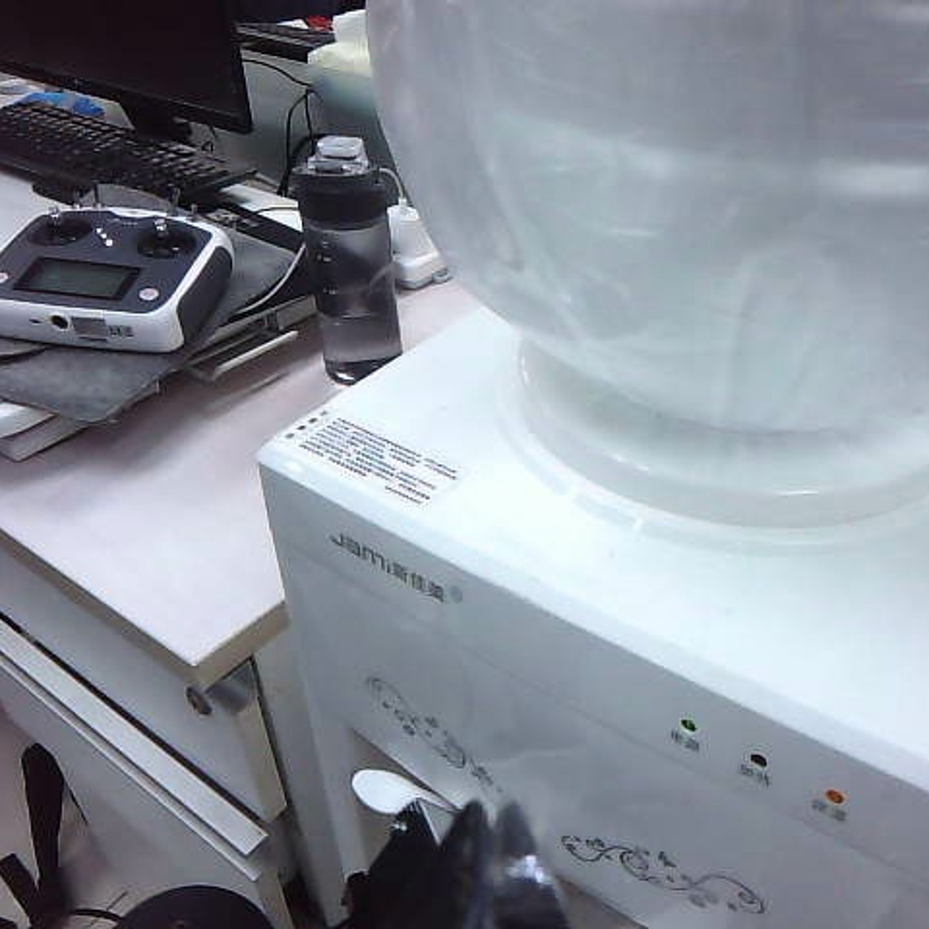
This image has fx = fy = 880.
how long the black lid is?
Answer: Roughly 7.5 cm
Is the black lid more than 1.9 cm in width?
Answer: Yes
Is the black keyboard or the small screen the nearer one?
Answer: The small screen
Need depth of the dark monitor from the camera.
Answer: Roughly 95.0 cm
